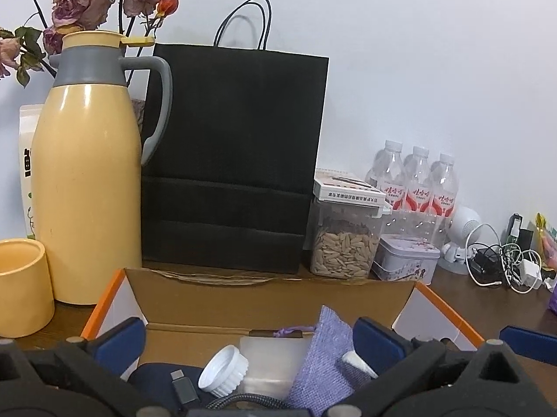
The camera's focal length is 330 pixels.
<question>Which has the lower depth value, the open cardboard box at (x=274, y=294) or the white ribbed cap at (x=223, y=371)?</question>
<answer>white ribbed cap</answer>
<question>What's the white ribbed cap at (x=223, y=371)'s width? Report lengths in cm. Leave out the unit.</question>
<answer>2.7</answer>
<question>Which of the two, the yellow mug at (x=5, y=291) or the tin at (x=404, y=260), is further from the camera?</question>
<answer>tin</answer>
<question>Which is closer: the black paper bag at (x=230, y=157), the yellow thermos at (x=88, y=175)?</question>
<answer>yellow thermos</answer>
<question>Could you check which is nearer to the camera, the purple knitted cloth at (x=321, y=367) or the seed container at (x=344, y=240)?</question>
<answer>purple knitted cloth</answer>
